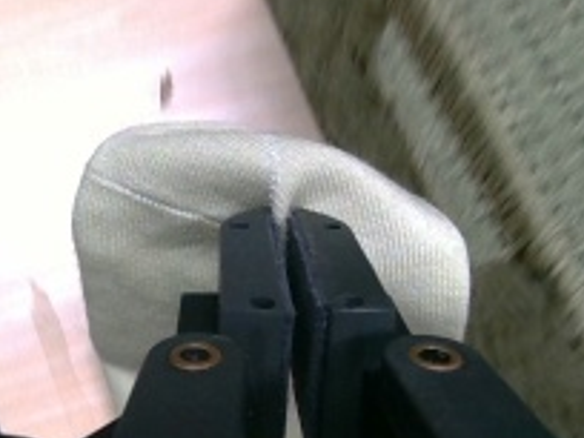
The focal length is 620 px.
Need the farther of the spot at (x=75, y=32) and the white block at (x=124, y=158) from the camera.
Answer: This photo doesn't show any white block.
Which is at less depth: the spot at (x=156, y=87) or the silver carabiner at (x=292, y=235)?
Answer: This photo doesn't show any silver carabiner.
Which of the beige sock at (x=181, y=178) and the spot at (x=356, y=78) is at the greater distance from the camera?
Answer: the spot at (x=356, y=78)
